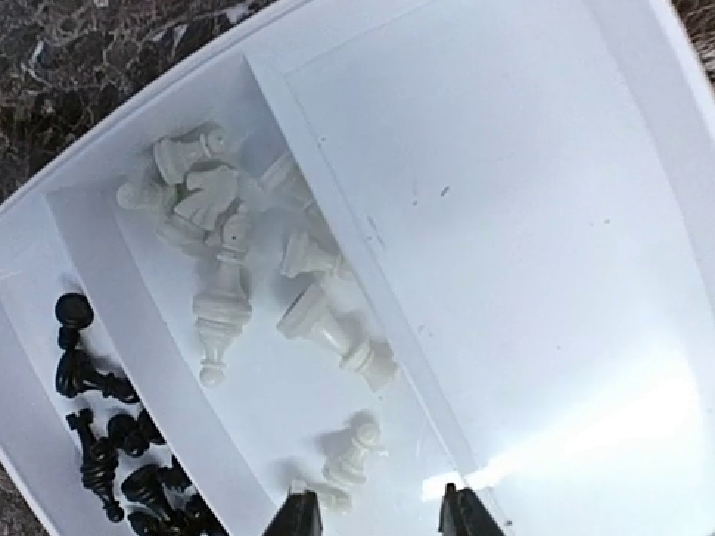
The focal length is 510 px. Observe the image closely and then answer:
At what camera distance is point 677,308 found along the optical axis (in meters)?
0.148

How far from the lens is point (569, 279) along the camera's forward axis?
15.2 centimetres

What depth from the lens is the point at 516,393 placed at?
0.162m

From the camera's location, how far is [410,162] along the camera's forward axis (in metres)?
0.153

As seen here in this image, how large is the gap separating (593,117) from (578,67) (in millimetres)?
17

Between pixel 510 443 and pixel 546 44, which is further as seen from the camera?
pixel 510 443

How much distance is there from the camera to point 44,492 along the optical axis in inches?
6.56

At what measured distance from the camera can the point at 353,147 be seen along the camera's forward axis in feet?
0.507

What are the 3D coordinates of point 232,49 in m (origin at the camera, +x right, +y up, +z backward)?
(-0.033, 0.056, -0.119)

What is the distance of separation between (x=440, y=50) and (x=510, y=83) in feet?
0.079

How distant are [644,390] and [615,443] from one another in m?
0.022

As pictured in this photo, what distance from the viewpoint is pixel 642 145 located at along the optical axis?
140mm

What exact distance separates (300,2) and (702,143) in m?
0.110

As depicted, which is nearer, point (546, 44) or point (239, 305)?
point (546, 44)

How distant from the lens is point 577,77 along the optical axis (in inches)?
5.50

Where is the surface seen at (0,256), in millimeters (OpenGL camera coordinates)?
(-143, 3, -168)

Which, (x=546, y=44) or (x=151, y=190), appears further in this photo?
(x=151, y=190)

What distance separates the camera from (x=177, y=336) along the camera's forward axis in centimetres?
17.5

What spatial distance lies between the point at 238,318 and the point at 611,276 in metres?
0.125

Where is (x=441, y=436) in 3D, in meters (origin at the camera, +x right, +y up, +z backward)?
(0.029, -0.059, -0.168)
